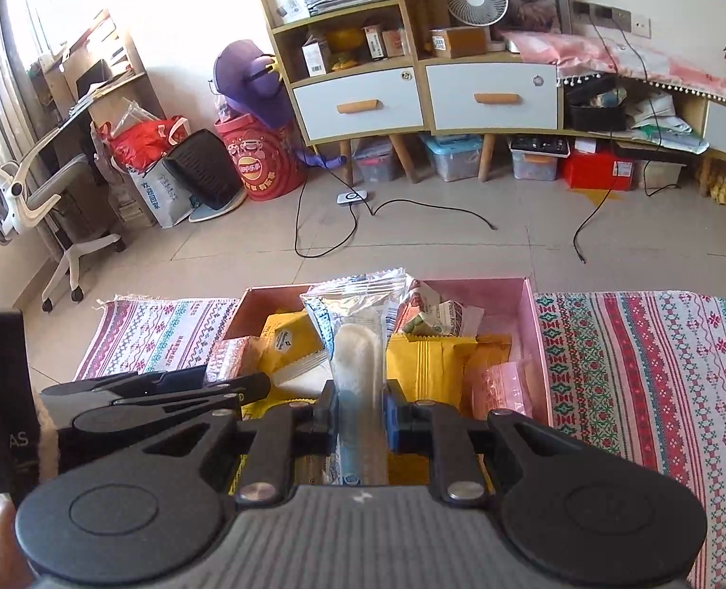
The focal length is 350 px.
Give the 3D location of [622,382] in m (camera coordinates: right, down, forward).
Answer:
(0.206, 0.068, 0.218)

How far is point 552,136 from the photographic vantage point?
0.88m

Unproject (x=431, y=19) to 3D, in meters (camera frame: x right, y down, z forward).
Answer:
(0.199, -0.799, 0.775)

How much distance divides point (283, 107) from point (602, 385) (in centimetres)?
116.7

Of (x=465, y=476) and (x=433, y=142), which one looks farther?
(x=433, y=142)

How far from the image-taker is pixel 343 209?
109.2cm

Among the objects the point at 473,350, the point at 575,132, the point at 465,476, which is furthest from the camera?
the point at 575,132

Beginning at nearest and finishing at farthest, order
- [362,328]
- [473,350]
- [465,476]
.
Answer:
1. [465,476]
2. [362,328]
3. [473,350]

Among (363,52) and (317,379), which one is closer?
(317,379)

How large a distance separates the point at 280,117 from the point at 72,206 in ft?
4.31

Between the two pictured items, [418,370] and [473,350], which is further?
[473,350]

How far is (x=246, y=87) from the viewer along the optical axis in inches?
37.35

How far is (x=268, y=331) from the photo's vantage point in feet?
0.92

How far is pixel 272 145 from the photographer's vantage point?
3.785 feet

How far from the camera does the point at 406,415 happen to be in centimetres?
9.5

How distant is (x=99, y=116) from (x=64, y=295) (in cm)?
88.5

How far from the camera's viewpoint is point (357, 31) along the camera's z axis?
86.9 cm

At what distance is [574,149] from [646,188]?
11.99 inches

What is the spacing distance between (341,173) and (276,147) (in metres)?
0.27

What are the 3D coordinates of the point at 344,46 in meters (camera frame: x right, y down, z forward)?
(-0.057, -0.777, 0.901)

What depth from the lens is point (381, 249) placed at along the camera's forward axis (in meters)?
0.93

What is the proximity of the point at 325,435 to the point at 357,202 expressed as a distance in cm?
107.1

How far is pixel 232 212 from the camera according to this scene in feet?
4.23
